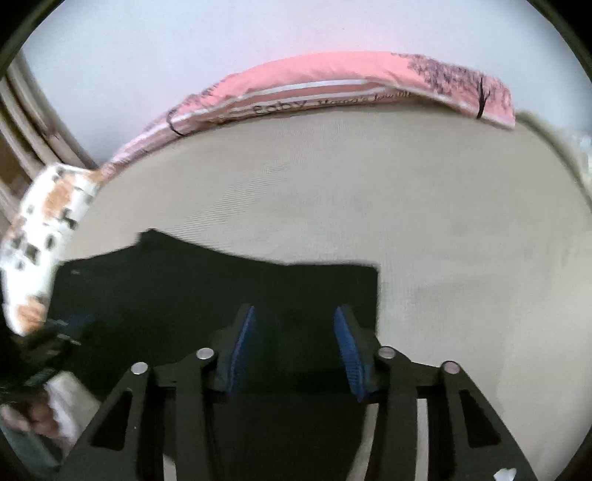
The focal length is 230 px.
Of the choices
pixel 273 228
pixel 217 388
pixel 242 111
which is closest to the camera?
pixel 217 388

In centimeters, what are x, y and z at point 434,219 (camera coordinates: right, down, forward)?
(13.7, -3.0, 19.0)

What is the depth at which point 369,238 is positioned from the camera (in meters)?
0.199

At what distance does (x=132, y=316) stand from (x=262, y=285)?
17.3 cm

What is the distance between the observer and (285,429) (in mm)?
133

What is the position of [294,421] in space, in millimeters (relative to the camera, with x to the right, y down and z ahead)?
(1, 127, 135)

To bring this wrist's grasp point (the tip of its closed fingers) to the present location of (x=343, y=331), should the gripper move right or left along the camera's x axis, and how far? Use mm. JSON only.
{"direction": "right", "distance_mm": 23}

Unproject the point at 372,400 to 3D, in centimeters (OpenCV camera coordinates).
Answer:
(2.8, 5.3, 6.4)

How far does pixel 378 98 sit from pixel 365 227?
0.811 ft

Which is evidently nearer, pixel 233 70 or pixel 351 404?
pixel 351 404

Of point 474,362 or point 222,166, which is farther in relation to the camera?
point 222,166

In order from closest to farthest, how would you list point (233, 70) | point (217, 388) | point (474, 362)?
point (217, 388)
point (474, 362)
point (233, 70)

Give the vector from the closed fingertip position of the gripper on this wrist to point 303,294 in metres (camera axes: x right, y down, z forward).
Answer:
(0.007, 0.001, 0.056)

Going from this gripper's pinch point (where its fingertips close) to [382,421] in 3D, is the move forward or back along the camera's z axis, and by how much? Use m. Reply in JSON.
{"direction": "back", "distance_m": 0.079}

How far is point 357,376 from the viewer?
0.074m

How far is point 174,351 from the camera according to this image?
0.185 m

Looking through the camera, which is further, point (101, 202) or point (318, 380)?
point (101, 202)

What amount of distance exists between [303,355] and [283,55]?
568 millimetres

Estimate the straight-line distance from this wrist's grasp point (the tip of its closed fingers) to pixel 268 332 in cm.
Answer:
5.9

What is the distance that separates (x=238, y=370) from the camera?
7.7 centimetres

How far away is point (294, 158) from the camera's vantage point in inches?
10.96

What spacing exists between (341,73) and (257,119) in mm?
171

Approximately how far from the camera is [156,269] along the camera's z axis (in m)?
0.242

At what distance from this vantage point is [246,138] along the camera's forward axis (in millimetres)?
335

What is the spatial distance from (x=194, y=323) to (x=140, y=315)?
8.4 cm

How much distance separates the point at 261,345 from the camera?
0.170 metres

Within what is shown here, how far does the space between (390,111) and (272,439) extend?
432mm
